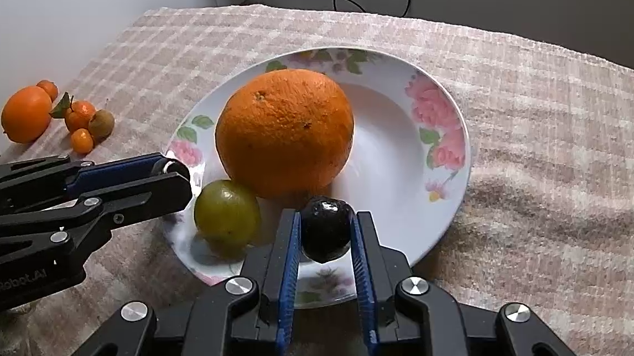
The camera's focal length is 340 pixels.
Placing a thin print of this photo face down on a lightbox and looking down through the paper, which side would the small brown fruit at 102,123 appear on: right or left?
Right.
If this scene were split into depth-ordered layers for compositing, would the layer for the green fruit at 225,210 sit above the layer for the small brown fruit at 102,123?
Yes.
Asked to hand over the right-hand one of the two as seen in the picture, which would you give, the green fruit at 225,210 or the small brown fruit at 102,123?
The green fruit.
After applying np.flipud to the image, which would appear lower, the small brown fruit at 102,123 or the green fruit at 225,210?
The small brown fruit.
To get the orange at 284,133 sharp after focusing on the small brown fruit at 102,123, would the focus have to move farther out?
No.
